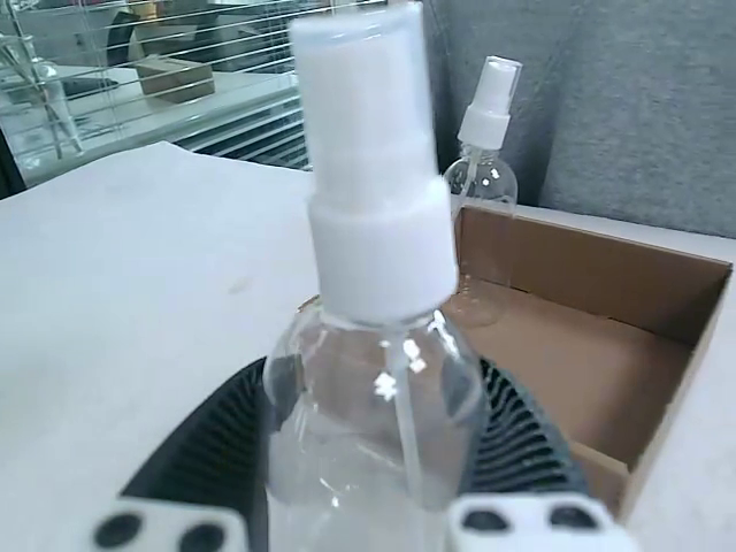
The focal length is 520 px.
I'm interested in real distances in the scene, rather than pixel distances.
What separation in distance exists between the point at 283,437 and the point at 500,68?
0.219 meters

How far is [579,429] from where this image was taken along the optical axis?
0.864 feet

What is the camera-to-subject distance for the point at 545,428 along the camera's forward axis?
0.100 meters

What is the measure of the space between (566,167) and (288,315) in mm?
283

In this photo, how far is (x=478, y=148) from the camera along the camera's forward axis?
27.8cm

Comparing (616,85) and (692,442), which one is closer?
(692,442)

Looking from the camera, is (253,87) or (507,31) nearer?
(507,31)

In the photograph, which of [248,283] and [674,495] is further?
[248,283]

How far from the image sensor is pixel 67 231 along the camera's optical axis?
0.502 meters

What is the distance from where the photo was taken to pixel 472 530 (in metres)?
0.077

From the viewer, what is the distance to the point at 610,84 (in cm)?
41.0

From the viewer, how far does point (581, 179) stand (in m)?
0.458

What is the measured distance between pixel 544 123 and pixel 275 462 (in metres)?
0.452

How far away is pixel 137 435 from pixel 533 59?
42.1 cm

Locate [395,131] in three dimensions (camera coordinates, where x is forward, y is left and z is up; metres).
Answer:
(0.080, -0.003, 0.022)

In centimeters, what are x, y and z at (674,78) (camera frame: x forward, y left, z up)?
(37.8, -21.7, 14.4)

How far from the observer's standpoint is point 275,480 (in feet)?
0.336

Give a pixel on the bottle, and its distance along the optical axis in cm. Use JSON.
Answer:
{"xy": [374, 345], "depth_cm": 9.5}
